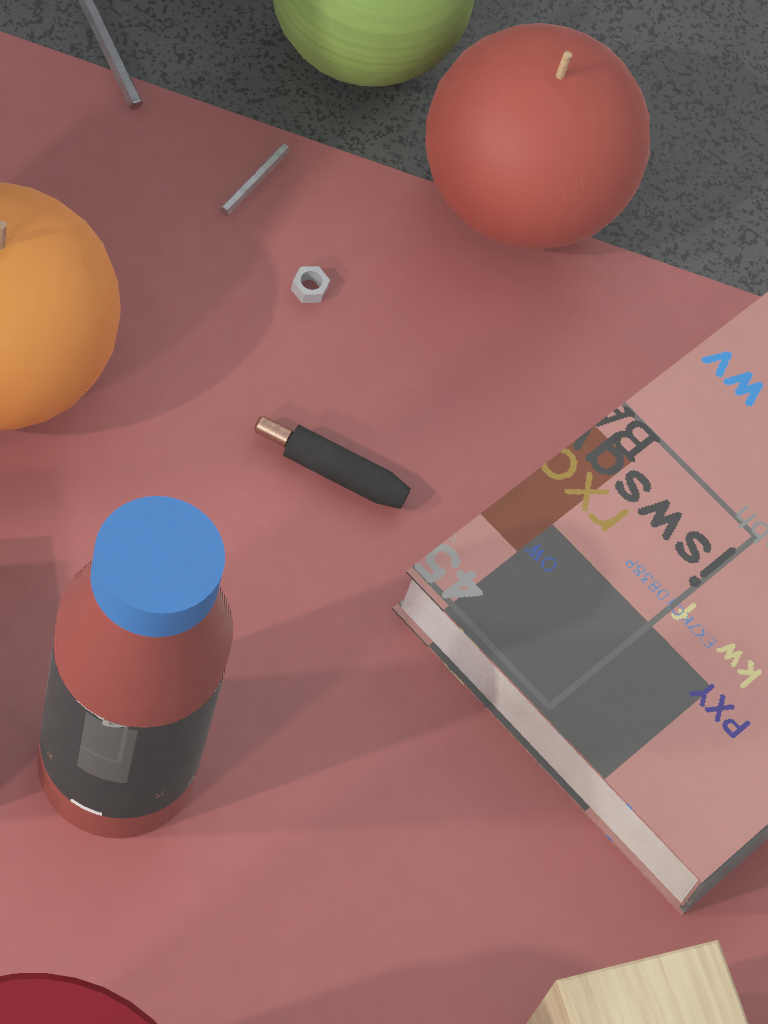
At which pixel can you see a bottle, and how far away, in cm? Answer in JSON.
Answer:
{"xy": [135, 670], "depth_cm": 66.3}

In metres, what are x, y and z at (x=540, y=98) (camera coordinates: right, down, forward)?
(0.045, -0.118, 0.807)

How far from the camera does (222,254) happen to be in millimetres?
838

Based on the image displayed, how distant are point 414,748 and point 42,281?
0.162 metres

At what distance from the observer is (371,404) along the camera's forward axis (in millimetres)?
822

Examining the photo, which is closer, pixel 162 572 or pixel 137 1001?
pixel 162 572

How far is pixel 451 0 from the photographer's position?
2.753ft

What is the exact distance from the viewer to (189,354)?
820mm

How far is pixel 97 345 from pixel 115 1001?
223 millimetres

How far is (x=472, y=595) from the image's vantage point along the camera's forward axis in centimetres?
77.1

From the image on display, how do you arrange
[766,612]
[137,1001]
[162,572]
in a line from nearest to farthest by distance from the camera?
[162,572] → [137,1001] → [766,612]

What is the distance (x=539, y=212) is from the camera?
816 millimetres

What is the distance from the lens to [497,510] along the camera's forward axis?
785 mm

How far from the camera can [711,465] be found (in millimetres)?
803

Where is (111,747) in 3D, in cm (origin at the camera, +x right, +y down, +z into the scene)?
(-6.7, 5.8, 69.5)

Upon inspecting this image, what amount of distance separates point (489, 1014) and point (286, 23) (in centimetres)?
30.3

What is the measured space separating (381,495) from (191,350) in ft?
0.238

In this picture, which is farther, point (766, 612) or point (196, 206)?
point (196, 206)
